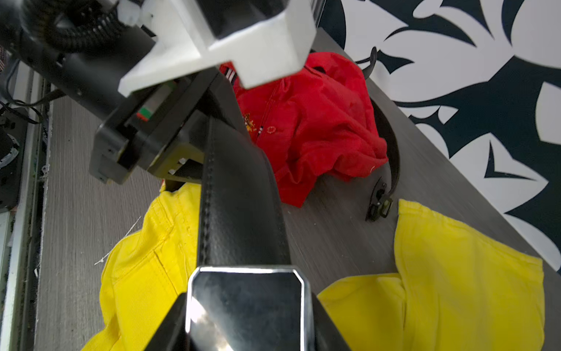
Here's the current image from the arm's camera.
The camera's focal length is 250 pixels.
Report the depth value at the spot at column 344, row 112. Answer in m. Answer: 0.369 m from the camera.
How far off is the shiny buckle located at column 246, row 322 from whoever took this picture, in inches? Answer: Somewhere near 2.8 in.
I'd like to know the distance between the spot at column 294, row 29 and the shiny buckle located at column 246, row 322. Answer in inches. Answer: Looks like 3.4 in.
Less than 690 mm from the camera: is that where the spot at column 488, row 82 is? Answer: Yes
